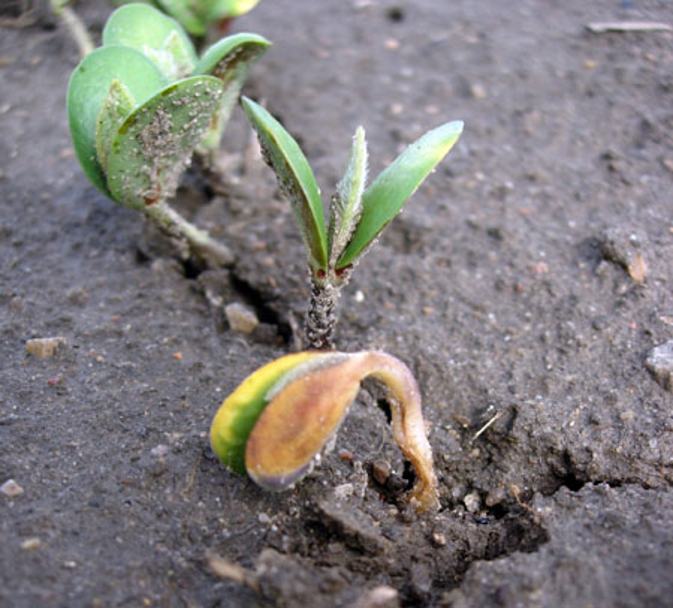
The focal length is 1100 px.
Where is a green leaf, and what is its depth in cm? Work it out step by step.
Position in the image: (292, 180)
Edge pixels: (246, 98), (326, 267)
Span in the image = √((326 - 246)² + (267 - 98)²) = 187 px
Physical span ≈ 2.0 cm
Depth = focal length × physical span / span in the image = 1100 × 2.0 / 187 = 11.8 cm
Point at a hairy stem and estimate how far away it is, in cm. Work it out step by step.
Position in the image: (189, 235)
Edge pixels: (148, 205), (231, 264)
Span in the image = √((231 - 148)² + (264 - 205)²) = 102 px
Physical span ≈ 1.4 cm
Depth = focal length × physical span / span in the image = 1100 × 1.4 / 102 = 15.1 cm
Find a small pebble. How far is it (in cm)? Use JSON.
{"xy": [44, 346], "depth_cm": 13.3}
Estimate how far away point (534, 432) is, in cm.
12.9
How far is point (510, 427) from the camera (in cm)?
12.9
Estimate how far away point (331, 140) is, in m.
0.178
